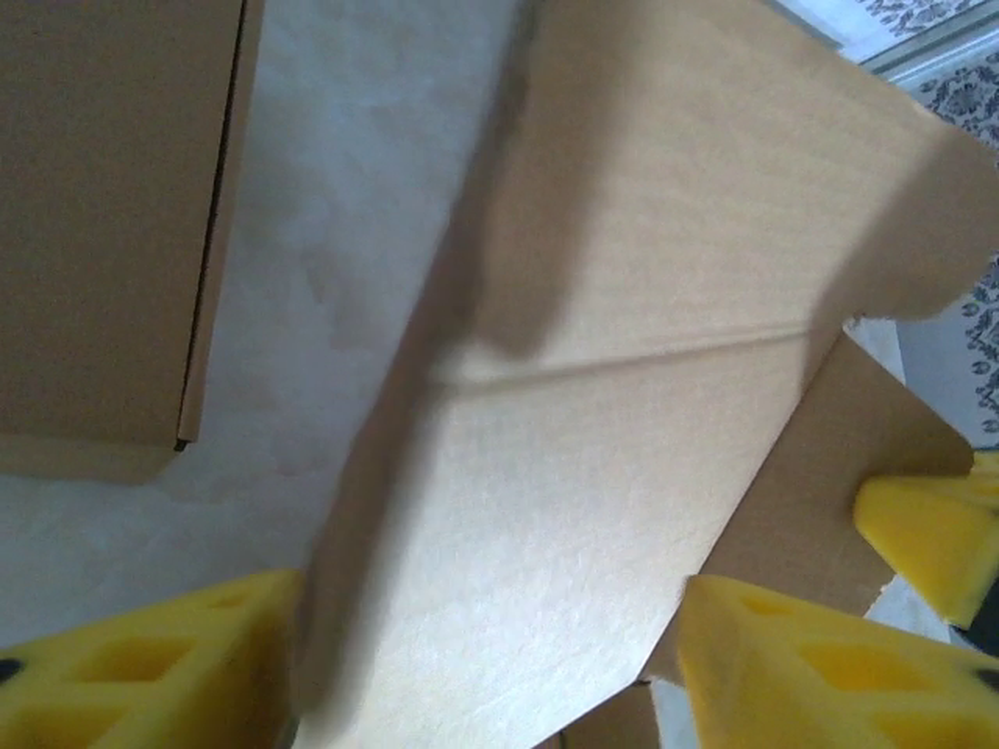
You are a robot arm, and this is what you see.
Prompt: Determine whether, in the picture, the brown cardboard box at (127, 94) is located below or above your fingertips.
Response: Above

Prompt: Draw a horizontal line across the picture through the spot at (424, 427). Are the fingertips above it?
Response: No

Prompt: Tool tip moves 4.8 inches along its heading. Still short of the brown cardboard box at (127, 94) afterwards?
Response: No

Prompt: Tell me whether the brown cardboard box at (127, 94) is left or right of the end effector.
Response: left

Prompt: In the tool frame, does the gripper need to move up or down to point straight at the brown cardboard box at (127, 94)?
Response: Up

